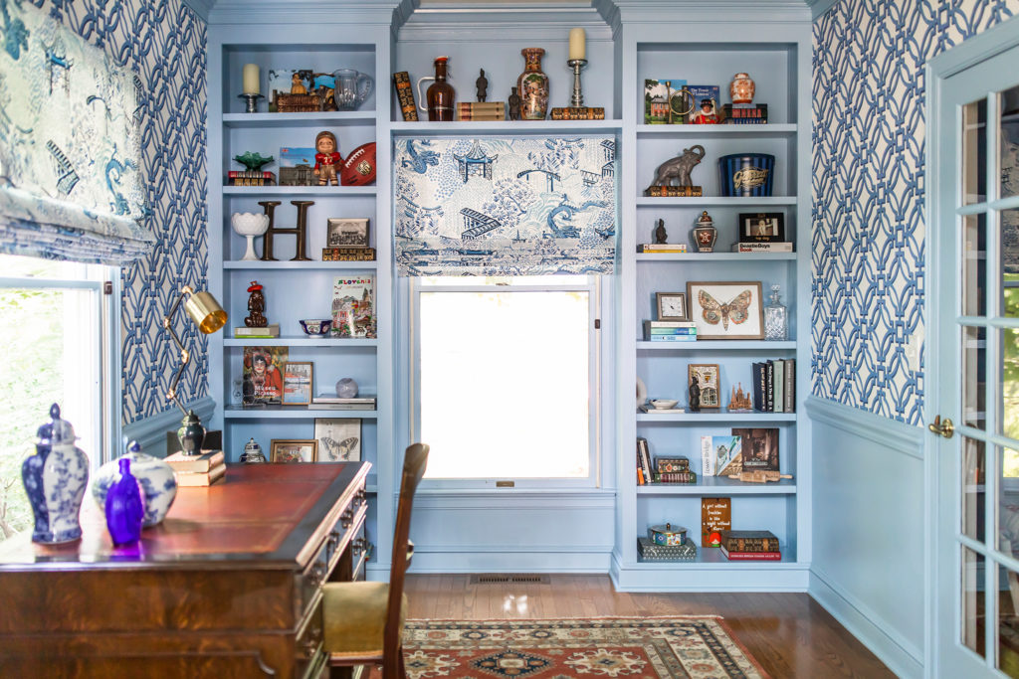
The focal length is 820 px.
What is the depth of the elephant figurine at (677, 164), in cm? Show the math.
Edge pixels: (649, 186), (703, 146)
Actual size ≈ 32.5 cm
Apparent size = √((703 - 649)² + (186 - 146)²) = 67 px
Distance = focal length · actual size / apparent size = 820 · 32.5 / 67 = 397.8 cm
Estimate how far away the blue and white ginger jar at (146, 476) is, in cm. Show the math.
Edge pixels: (99, 467), (167, 513)
Actual size ≈ 19.6 cm
Apparent size = √((167 - 99)² + (513 - 467)²) = 82 px
Distance = focal length · actual size / apparent size = 820 · 19.6 / 82 = 196.0 cm
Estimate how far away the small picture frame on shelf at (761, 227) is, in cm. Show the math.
Edge pixels: (738, 228), (784, 227)
Actual size ≈ 22.3 cm
Apparent size = √((784 - 738)² + (228 - 227)²) = 46 px
Distance = focal length · actual size / apparent size = 820 · 22.3 / 46 = 397.5 cm
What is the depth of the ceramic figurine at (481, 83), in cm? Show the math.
Edge pixels: (481, 68), (481, 102)
Actual size ≈ 16.6 cm
Apparent size = 102 - 68 = 34 px
Distance = focal length · actual size / apparent size = 820 · 16.6 / 34 = 400.4 cm
